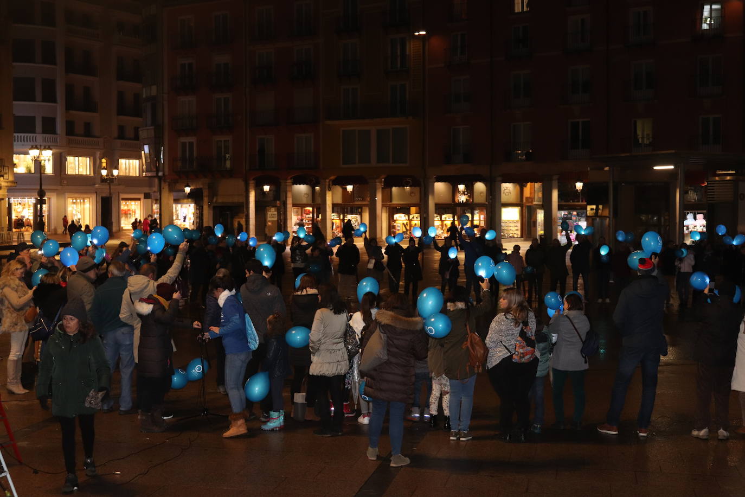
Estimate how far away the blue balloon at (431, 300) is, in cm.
805.5
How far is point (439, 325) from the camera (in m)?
7.840
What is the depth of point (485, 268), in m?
10.148
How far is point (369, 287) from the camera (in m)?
9.359
